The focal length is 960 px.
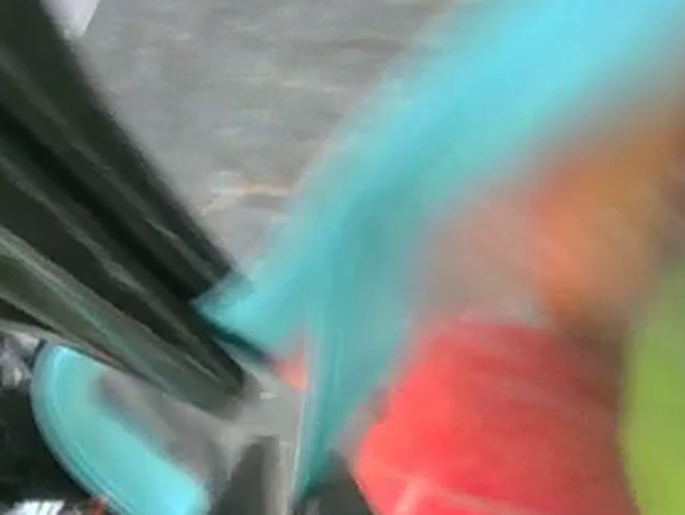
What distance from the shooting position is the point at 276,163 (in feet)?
1.779

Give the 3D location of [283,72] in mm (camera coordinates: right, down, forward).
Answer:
(-34, -104, 554)

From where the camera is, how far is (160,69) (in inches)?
24.73

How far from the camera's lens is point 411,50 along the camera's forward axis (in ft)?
1.631

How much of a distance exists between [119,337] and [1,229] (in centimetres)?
2.0

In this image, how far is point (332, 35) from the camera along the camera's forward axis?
53.5 centimetres

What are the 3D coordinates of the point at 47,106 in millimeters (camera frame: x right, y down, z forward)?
(-32, -16, 105)

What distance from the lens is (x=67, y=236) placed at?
0.108m

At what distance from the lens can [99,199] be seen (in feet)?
0.368

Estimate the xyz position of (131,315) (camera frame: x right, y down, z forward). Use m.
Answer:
(-0.025, 0.007, 0.114)

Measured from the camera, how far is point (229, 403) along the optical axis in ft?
0.417

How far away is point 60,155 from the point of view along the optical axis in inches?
4.27

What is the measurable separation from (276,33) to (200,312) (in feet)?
1.524

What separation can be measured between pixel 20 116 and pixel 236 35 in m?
0.495

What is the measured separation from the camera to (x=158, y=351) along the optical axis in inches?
4.63
